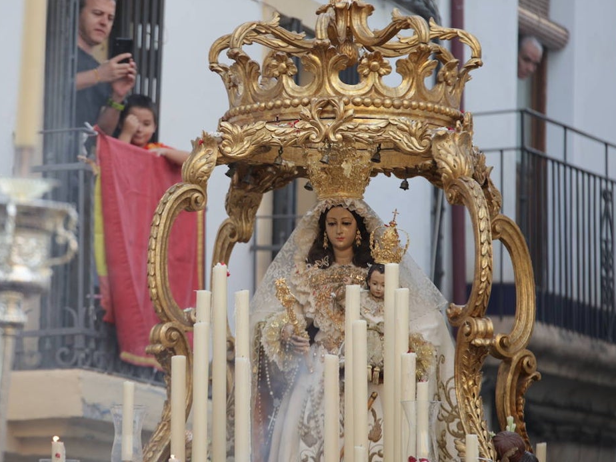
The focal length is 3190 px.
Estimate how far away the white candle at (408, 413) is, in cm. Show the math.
Edge pixels: (408, 352), (406, 461)
Physical size ≈ 26.3 cm
Size in pixels = √((408 - 406)² + (461 - 352)²) = 109 px
Depth = focal length · physical size / size in pixels = 3190 · 26.3 / 109 = 769.7 cm
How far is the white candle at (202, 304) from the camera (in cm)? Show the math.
Edge pixels: (203, 289), (203, 322)
Physical size ≈ 8.1 cm
Size in pixels = 322 - 289 = 33 px
Depth = focal length · physical size / size in pixels = 3190 · 8.1 / 33 = 783.0 cm
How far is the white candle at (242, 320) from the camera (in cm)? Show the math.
Edge pixels: (242, 290), (241, 357)
Physical size ≈ 16.1 cm
Size in pixels = √((242 - 241)² + (357 - 290)²) = 67 px
Depth = focal length · physical size / size in pixels = 3190 · 16.1 / 67 = 766.6 cm
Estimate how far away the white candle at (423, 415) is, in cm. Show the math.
Edge pixels: (422, 381), (422, 458)
Physical size ≈ 18.0 cm
Size in pixels = 458 - 381 = 77 px
Depth = focal length · physical size / size in pixels = 3190 · 18.0 / 77 = 745.7 cm
